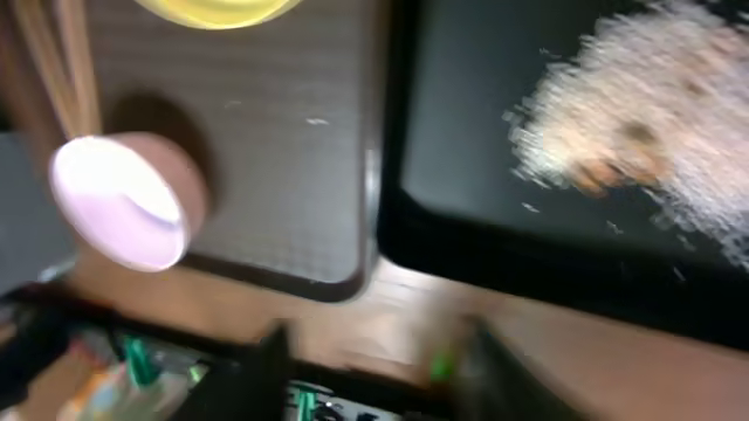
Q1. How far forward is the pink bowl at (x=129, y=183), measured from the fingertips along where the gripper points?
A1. About 24.8 centimetres

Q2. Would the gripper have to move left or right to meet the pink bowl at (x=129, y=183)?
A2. Left

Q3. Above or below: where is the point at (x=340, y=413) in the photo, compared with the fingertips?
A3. Below

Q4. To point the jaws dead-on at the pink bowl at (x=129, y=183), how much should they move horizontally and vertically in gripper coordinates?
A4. Left by 22.1 centimetres and down by 5.0 centimetres

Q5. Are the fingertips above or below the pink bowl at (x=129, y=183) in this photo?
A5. Below

